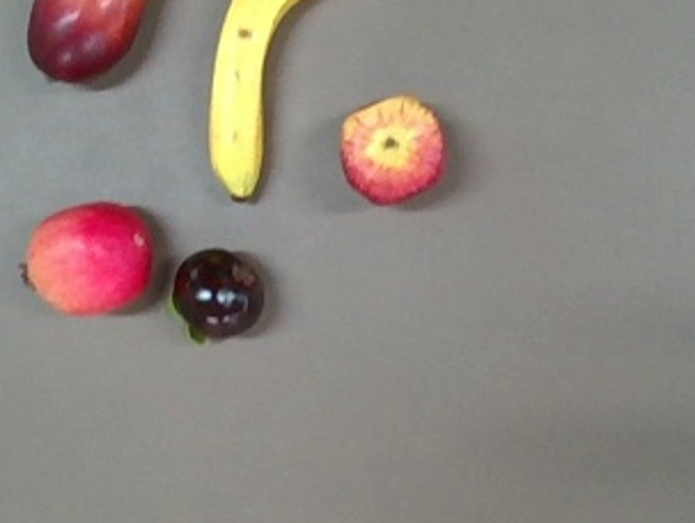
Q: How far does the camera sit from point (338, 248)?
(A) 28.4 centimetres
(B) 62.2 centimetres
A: B
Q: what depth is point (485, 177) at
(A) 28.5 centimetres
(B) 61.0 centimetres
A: B
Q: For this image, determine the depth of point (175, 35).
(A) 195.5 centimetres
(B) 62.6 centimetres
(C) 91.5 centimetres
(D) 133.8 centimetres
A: B
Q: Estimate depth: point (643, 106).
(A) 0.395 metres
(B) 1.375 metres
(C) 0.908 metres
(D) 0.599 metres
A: D
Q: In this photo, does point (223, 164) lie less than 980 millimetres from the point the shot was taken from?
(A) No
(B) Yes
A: B
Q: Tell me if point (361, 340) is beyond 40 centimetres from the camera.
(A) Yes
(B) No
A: A
